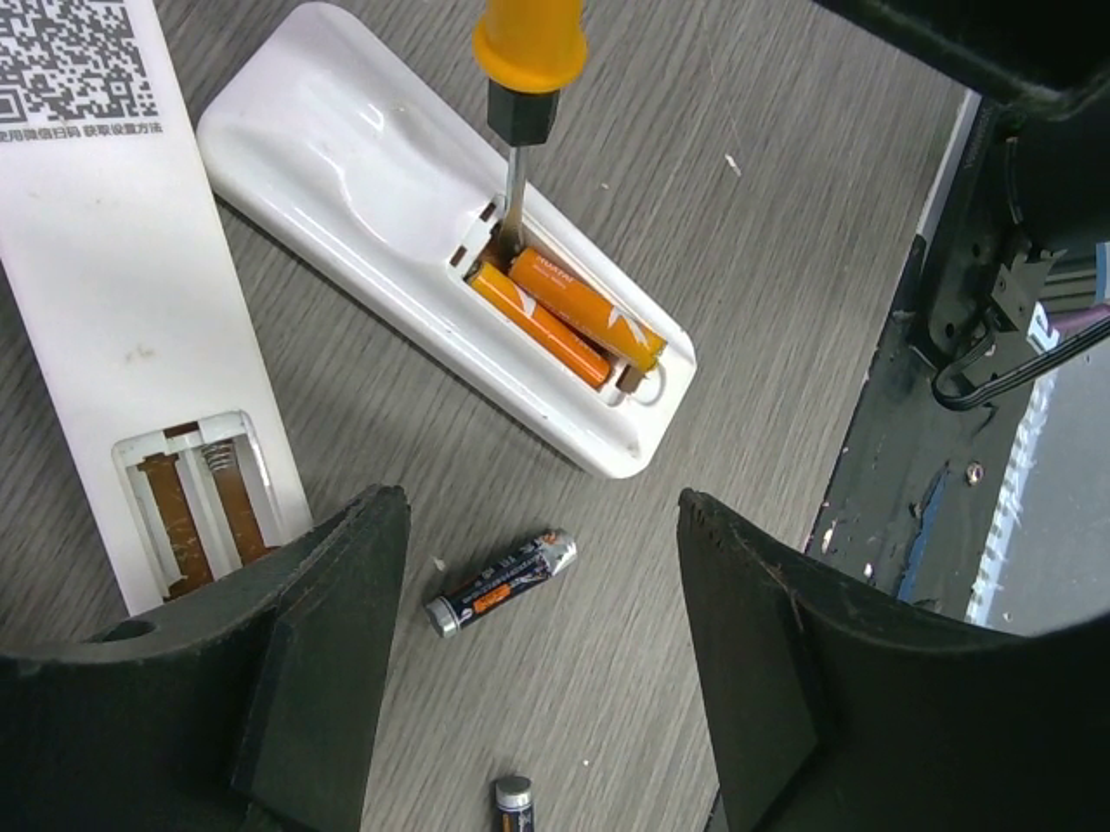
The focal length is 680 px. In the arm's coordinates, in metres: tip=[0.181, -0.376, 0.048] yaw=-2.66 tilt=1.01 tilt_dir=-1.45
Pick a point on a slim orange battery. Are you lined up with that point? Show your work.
Slim orange battery: pixel (533, 273)
Where the gripper would land if lowered vertically: (479, 493)
Offset right in the picture: about 0.003 m
Offset up in the picture: about 0.054 m
Picture right, in the arm's axes = (cos(yaw), sin(yaw)) = (cos(-2.66), sin(-2.66)) = (-0.886, -0.463)
Picture up, in the arm's axes = (-sin(yaw), cos(yaw)) = (0.463, -0.886)
Move = offset right * picture right + offset up * picture up = 0.003 * (-0.886, -0.463) + 0.054 * (0.463, -0.886) = (0.022, -0.049) m
Goal = tip + move = (0.181, -0.376) + (0.022, -0.049) = (0.203, -0.425) m
Length of the move = sqrt(0.022^2 + (-0.049)^2) = 0.054 m
Lined up (within 0.02 m)? 0.054 >= 0.02, so no
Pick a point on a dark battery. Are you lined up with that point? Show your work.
Dark battery: pixel (545, 555)
Where the gripper would land if lowered vertically: (479, 493)
Offset right in the picture: about 0.016 m
Offset up in the picture: about -0.016 m
Picture right, in the arm's axes = (cos(yaw), sin(yaw)) = (cos(-2.66), sin(-2.66)) = (-0.886, -0.463)
Picture up, in the arm's axes = (-sin(yaw), cos(yaw)) = (0.463, -0.886)
Move = offset right * picture right + offset up * picture up = 0.016 * (-0.886, -0.463) + (-0.016) * (0.463, -0.886) = (-0.022, 0.007) m
Goal = tip + move = (0.181, -0.376) + (-0.022, 0.007) = (0.159, -0.369) m
Length of the move = sqrt((-0.022)^2 + 0.007^2) = 0.023 m
Lined up (within 0.02 m)? 0.023 >= 0.02, so no
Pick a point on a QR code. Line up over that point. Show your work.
QR code: pixel (71, 61)
Where the gripper would land if lowered vertically: (479, 493)
Offset right in the picture: about -0.088 m
Offset up in the picture: about 0.079 m
Picture right, in the arm's axes = (cos(yaw), sin(yaw)) = (cos(-2.66), sin(-2.66)) = (-0.886, -0.463)
Picture up, in the arm's axes = (-sin(yaw), cos(yaw)) = (0.463, -0.886)
Move = offset right * picture right + offset up * picture up = -0.088 * (-0.886, -0.463) + 0.079 * (0.463, -0.886) = (0.115, -0.029) m
Goal = tip + move = (0.181, -0.376) + (0.115, -0.029) = (0.296, -0.405) m
Length of the move = sqrt(0.115^2 + (-0.029)^2) = 0.119 m
Lined up to begin with (within 0.02 m)? 0.119 >= 0.02, so no
